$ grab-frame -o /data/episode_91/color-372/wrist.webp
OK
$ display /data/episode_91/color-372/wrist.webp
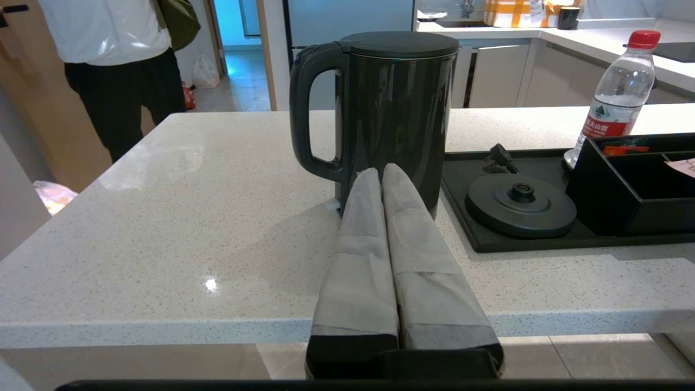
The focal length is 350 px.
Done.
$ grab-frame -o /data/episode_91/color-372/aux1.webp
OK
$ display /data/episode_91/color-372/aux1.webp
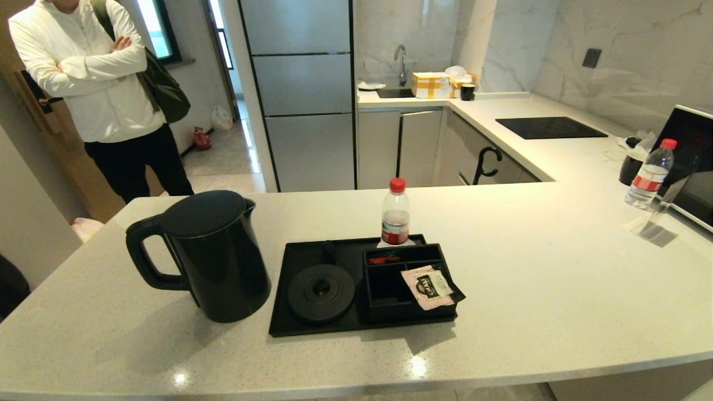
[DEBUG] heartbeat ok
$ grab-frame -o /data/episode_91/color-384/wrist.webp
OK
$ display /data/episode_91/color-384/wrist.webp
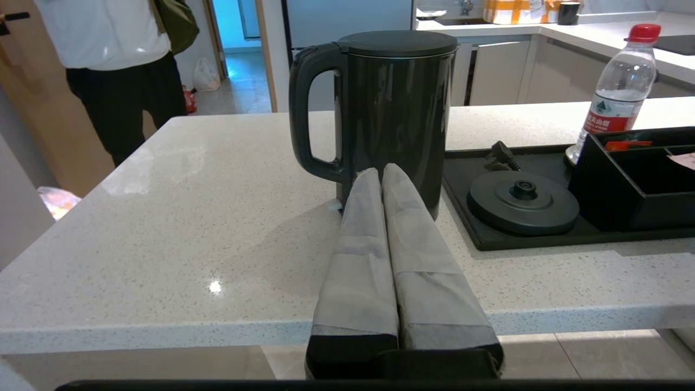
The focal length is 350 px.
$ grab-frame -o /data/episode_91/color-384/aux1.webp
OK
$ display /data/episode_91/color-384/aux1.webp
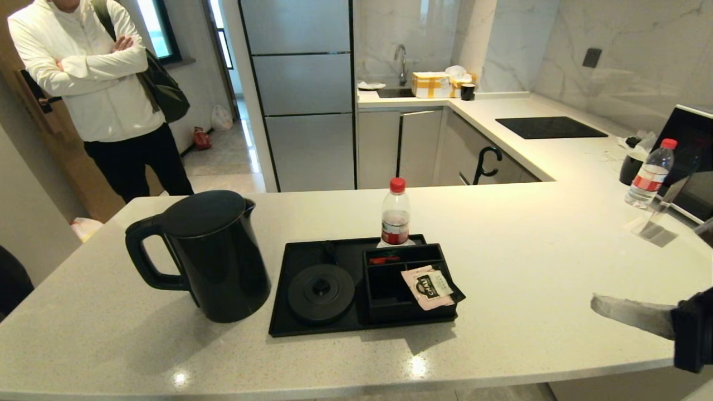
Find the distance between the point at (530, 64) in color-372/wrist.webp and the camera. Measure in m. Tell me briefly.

Close to 2.07 m.

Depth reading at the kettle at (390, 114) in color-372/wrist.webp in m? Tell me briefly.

0.37 m.

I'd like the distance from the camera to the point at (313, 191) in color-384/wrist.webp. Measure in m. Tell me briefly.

Looks like 0.56 m.

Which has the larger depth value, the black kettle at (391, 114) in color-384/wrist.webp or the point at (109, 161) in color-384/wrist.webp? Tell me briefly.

The point at (109, 161) in color-384/wrist.webp, I'd say.

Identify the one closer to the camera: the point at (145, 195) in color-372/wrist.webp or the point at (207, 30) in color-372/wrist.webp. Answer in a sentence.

The point at (145, 195) in color-372/wrist.webp sits closer.

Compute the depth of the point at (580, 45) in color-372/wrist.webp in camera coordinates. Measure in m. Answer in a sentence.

That's 1.64 m.

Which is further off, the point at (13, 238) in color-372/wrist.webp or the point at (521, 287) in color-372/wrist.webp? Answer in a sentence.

The farther one is the point at (13, 238) in color-372/wrist.webp.

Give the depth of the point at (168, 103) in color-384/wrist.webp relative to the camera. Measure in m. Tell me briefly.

Estimated at 1.62 m.

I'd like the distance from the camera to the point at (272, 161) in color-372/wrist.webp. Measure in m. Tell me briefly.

Close to 0.65 m.

